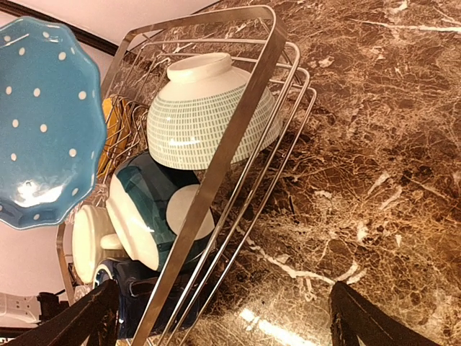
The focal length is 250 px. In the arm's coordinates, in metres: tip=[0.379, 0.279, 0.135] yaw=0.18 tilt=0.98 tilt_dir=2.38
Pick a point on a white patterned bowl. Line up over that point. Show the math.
White patterned bowl: at (191, 112)
Spot straight below the gripper: (324, 267)
Error right in the image ≈ -0.035 m
Error up in the image ≈ 0.103 m
Image right, in the arm's axes = (cos(yaw), sin(yaw)) = (cos(0.18), sin(0.18)) = (0.984, 0.179)
Image up, in the arm's axes = (-sin(yaw), cos(yaw)) = (-0.179, 0.984)
Move = error right * image right + error up * image up = -0.035 * (0.984, 0.179) + 0.103 * (-0.179, 0.984) = (-0.053, 0.095) m
Goal = tip + move = (0.379, 0.279) + (-0.053, 0.095) = (0.326, 0.374) m
Distance to move = sqrt((-0.053)^2 + 0.095^2) = 0.109 m
Already lined up (within 0.02 m)? 0.109 >= 0.02, so no
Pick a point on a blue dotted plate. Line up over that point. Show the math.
Blue dotted plate: at (53, 130)
Spot straight below the gripper: (324, 267)
Error right in the image ≈ -0.156 m
Error up in the image ≈ 0.115 m
Image right, in the arm's axes = (cos(yaw), sin(yaw)) = (cos(0.18), sin(0.18)) = (0.984, 0.179)
Image up, in the arm's axes = (-sin(yaw), cos(yaw)) = (-0.179, 0.984)
Move = error right * image right + error up * image up = -0.156 * (0.984, 0.179) + 0.115 * (-0.179, 0.984) = (-0.174, 0.085) m
Goal = tip + move = (0.379, 0.279) + (-0.174, 0.085) = (0.205, 0.364) m
Distance to move = sqrt((-0.174)^2 + 0.085^2) = 0.194 m
Already lined up (within 0.02 m)? 0.194 >= 0.02, so no
